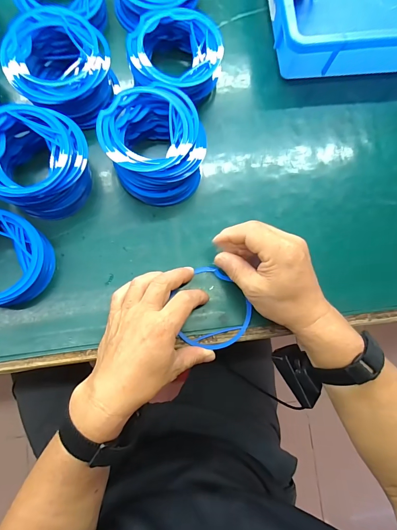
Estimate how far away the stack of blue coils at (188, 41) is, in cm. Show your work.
Edge pixels: (126, 53), (223, 53)
Physical span ≈ 11.6 cm
Span in pixels = 223 - 126 = 97 px
Focal length ≈ 300 px
Distance from the camera = focal length * physical span / span in pixels = 300 * 11.6 / 97 = 35.9 cm
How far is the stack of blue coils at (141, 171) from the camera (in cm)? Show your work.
Edge pixels: (151, 86), (151, 205)
Physical span ≈ 13.5 cm
Span in pixels = 205 - 86 = 119 px
Distance from the camera = focal length * physical span / span in pixels = 300 * 13.5 / 119 = 34.0 cm
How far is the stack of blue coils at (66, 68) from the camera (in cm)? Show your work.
Edge pixels: (6, 33), (117, 90)
Physical span ≈ 14.2 cm
Span in pixels = sqrt((117 - 6)^2 + (90 - 33)^2) = 125 px
Distance from the camera = focal length * physical span / span in pixels = 300 * 14.2 / 125 = 34.1 cm
